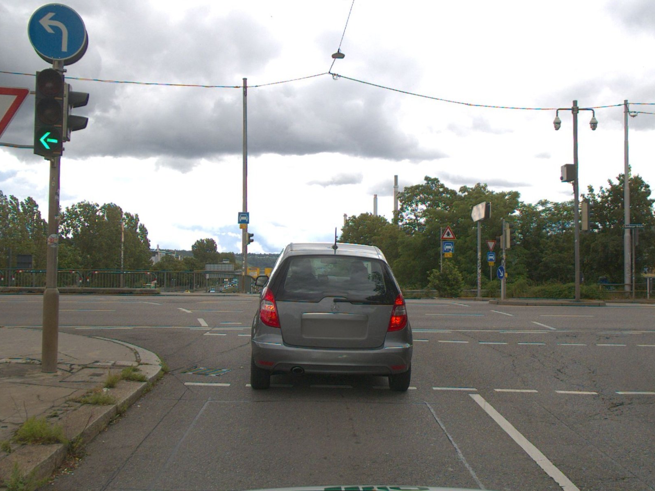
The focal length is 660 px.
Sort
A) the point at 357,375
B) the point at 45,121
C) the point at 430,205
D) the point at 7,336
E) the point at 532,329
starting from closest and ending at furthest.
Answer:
the point at 357,375, the point at 45,121, the point at 7,336, the point at 532,329, the point at 430,205

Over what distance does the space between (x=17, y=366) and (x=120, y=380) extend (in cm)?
176

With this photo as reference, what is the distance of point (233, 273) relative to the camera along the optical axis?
3508cm

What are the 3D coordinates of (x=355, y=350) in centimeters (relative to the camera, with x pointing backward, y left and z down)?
(-652, -28, 99)

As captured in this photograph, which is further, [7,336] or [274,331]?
[7,336]

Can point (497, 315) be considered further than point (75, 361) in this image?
Yes

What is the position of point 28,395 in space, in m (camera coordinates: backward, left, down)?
(-6.32, 2.83, 1.35)

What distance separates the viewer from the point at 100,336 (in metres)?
11.1

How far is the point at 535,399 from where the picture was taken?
23.0 feet

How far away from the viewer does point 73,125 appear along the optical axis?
7529 mm

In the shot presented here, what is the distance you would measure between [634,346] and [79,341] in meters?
9.03

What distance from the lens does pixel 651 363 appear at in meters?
9.45

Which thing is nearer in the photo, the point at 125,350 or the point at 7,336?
the point at 125,350

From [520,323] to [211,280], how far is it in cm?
2212

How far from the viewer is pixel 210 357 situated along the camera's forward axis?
9.28 metres

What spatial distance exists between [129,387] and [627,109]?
131 ft

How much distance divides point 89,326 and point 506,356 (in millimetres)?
7675

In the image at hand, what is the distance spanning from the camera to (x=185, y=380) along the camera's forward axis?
7653 millimetres

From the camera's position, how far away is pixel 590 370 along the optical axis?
8876 mm

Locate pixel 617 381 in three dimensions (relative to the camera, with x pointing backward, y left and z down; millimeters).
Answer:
(-8085, -3576, 1601)

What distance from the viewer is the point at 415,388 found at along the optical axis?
6654 mm

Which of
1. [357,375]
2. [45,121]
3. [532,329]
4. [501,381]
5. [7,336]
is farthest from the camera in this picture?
[532,329]

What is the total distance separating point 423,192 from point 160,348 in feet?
187
